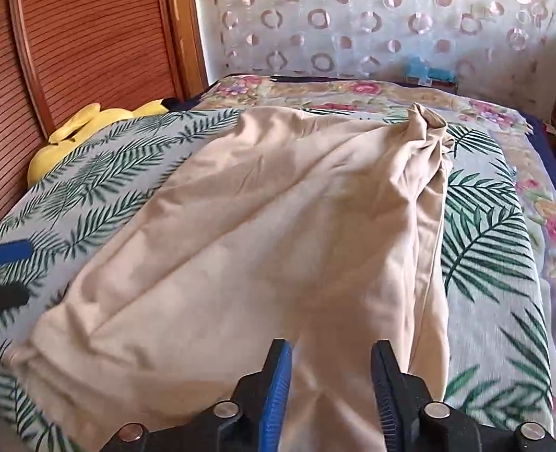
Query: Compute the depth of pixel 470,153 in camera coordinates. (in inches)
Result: 11.9 in.
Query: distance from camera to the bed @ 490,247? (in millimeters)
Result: 199 mm or so.
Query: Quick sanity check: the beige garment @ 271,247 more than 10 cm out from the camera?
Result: Yes
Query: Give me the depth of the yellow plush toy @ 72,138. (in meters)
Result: Roughly 0.784 m from the viewpoint.
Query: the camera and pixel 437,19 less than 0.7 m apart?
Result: No
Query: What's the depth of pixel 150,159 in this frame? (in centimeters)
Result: I'd say 38.4 cm.
